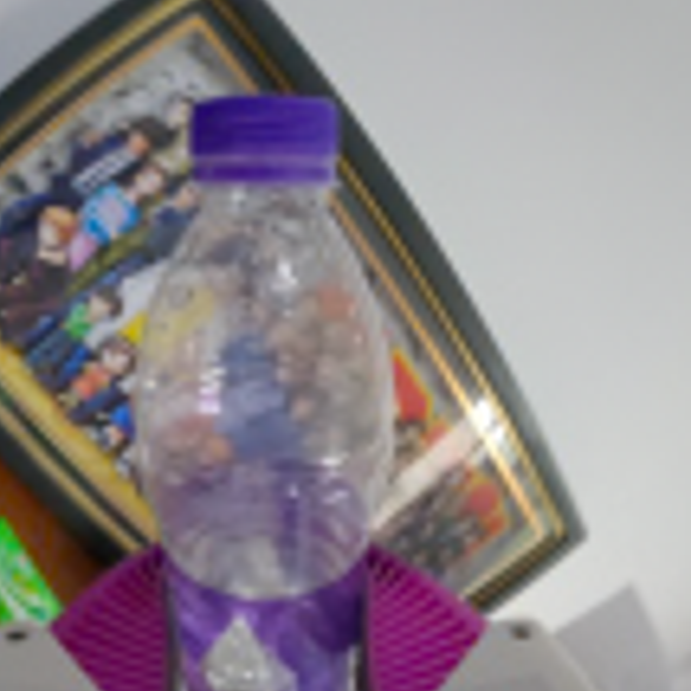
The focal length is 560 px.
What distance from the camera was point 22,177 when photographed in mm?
313

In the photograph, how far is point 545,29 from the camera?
0.403 meters

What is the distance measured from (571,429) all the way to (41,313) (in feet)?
1.601

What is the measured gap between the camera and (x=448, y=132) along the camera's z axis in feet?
1.378

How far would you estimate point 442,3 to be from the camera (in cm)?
38.3

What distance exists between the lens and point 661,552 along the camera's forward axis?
0.657m

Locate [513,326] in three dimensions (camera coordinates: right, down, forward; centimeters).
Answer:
(14.9, -1.6, 48.4)

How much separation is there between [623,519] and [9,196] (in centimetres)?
71.0

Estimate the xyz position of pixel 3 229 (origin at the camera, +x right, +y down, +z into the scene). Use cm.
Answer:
(-22.4, -7.7, 31.8)

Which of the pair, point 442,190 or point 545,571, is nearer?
point 442,190

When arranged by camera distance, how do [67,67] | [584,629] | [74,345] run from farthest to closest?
[584,629] → [74,345] → [67,67]

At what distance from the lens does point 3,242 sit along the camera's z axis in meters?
0.320

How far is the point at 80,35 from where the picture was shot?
0.929 ft

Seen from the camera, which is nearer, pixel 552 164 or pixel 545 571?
pixel 552 164

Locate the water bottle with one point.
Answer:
(261, 435)

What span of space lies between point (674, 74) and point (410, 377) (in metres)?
0.403

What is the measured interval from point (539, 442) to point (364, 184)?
0.848 ft

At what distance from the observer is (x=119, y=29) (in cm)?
29.0
